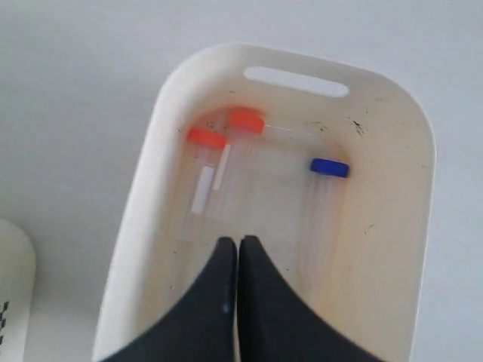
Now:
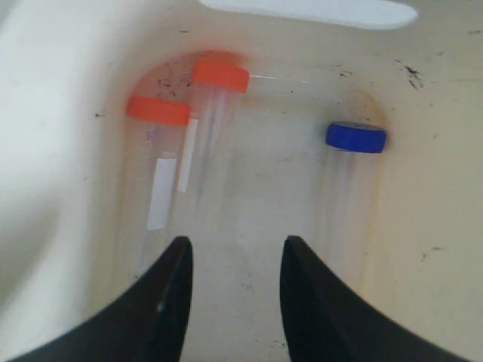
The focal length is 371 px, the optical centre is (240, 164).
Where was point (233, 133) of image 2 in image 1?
[251, 159]
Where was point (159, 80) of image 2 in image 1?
[207, 123]
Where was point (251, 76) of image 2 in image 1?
[265, 125]
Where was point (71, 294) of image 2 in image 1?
[149, 230]
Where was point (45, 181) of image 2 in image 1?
[159, 151]
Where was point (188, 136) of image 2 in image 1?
[222, 158]
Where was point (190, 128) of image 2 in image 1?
[224, 153]
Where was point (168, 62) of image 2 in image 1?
[216, 111]
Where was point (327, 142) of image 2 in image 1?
[311, 170]
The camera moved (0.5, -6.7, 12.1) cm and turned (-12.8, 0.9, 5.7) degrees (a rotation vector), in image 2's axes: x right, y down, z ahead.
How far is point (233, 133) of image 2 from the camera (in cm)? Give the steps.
In image 1: (251, 159)
Lens distortion: small
Without the rotation = (251, 159) rotated by (12.8, -0.9, -5.7) degrees = (241, 74)
Parallax in y = 74 - 133 = -59 px
Pixels from centre = 74 - 164 = -90 px
Depth = (focal length * move down - pixels from centre * move ahead) / parallax = (371 * (-6.7) - (-90) * 12.1) / (-59) = (-2485.7 - (-1089)) / (-59) = -1396.7 / (-59) = 23.7 cm
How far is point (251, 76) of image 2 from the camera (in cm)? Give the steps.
In image 1: (265, 125)
Lens distortion: small
Without the rotation = (265, 125) rotated by (12.8, -0.9, -5.7) degrees = (252, 36)
Parallax in y = 36 - 76 = -40 px
Pixels from centre = 36 - 164 = -128 px
Depth = (focal length * move down - pixels from centre * move ahead) / parallax = (371 * (-6.7) - (-128) * 12.1) / (-40) = (-2485.7 - (-1548.8)) / (-40) = -936.9 / (-40) = 23.4 cm
